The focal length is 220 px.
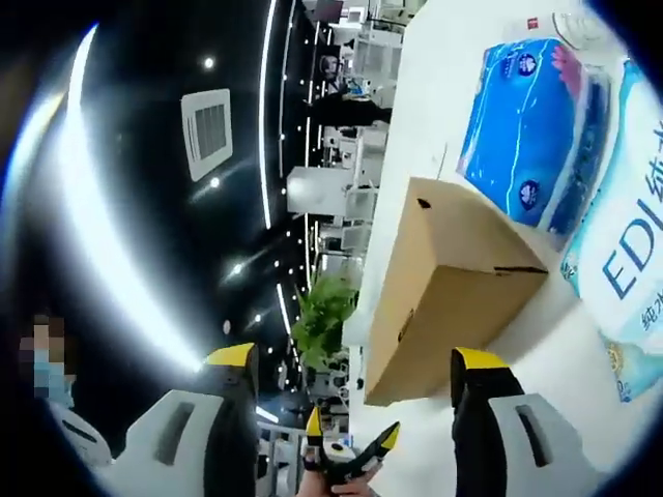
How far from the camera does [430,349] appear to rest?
0.550 ft

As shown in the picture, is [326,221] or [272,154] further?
[326,221]

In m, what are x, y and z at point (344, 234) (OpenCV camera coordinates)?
(-0.050, -0.274, 3.319)

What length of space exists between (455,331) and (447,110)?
14.22 inches

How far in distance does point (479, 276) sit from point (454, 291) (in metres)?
0.018

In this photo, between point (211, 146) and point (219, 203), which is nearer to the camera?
point (211, 146)

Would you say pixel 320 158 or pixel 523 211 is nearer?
pixel 523 211

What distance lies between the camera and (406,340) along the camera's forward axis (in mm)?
156

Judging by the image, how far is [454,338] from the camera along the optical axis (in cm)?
15.8

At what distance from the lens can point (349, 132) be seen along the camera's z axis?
5.154m

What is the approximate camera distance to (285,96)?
13.184 ft

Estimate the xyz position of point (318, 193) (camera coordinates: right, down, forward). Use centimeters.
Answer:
(-75.6, -154.2, 550.4)

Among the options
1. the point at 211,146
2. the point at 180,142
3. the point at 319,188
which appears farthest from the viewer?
the point at 319,188

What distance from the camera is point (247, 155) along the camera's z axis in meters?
3.139

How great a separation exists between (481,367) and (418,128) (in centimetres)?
54.3

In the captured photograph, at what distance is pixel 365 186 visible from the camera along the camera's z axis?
3029mm

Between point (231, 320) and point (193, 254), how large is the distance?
1628 mm

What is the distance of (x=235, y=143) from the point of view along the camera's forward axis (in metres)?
2.720

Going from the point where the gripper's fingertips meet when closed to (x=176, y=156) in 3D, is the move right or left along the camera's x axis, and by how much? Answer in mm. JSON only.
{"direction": "left", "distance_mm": 1789}

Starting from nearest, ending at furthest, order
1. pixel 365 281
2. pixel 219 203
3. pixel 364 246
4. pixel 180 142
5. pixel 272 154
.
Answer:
pixel 365 281 → pixel 180 142 → pixel 219 203 → pixel 364 246 → pixel 272 154

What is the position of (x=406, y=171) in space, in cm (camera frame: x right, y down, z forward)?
(16.4, -22.7, 56.9)

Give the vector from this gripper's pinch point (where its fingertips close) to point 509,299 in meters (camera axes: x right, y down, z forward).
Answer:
(0.112, -0.019, 0.004)

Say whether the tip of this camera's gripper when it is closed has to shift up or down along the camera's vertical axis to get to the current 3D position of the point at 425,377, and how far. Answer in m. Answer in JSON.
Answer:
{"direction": "down", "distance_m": 0.092}

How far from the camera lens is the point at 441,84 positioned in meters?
0.305

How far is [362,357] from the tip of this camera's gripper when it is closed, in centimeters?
106.3

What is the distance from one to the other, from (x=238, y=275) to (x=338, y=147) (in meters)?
4.147

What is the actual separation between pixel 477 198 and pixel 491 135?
0.106 metres
